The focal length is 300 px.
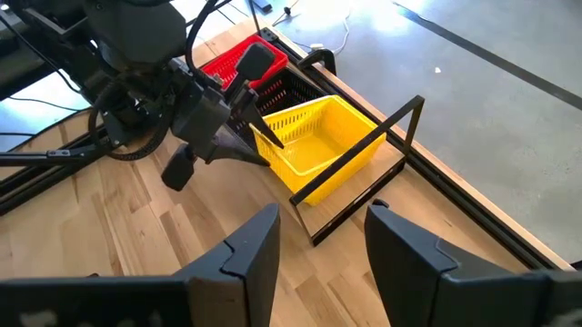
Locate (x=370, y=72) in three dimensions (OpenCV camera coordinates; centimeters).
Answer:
(46.2, -58.1, 186.3)

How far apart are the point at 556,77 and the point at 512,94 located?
0.27 meters

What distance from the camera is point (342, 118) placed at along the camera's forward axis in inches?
19.40

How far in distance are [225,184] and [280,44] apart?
1.209 ft

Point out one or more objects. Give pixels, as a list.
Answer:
- black mesh basket [296, 91]

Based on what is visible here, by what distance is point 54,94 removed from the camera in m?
0.80

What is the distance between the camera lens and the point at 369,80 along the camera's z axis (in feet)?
5.99

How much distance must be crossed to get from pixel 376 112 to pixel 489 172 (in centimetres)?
112.9

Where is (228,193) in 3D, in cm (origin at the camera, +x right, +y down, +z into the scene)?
(-12.7, 5.4, 54.3)

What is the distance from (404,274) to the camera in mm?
75

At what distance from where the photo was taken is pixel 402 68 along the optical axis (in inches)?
72.24

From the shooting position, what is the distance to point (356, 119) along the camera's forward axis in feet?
1.53

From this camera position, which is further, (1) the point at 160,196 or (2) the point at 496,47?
(2) the point at 496,47

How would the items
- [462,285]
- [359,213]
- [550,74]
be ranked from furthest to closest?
[550,74]
[359,213]
[462,285]

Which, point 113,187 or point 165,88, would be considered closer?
point 165,88

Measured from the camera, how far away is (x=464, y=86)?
1.68 metres

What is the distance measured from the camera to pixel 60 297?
0.03 m

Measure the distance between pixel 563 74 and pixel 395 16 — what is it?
3.551 ft
